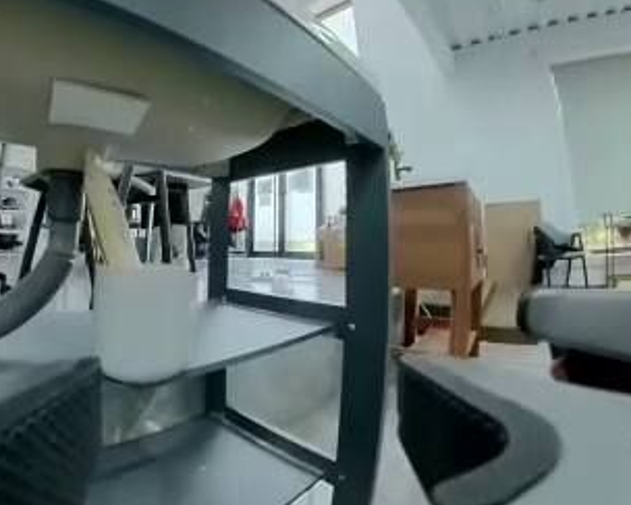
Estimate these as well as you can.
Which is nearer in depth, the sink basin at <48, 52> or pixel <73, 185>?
sink basin at <48, 52>
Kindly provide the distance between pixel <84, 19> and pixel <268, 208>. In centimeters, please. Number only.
541.8
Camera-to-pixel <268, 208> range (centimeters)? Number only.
547.6
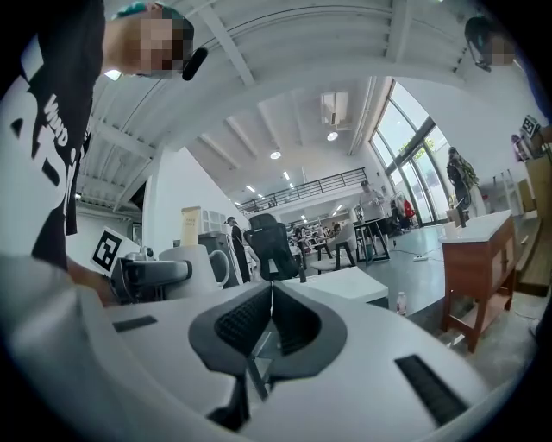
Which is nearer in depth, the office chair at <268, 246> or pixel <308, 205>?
office chair at <268, 246>
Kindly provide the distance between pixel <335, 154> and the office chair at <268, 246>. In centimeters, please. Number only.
694.1
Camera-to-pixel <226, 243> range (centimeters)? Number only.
165.4
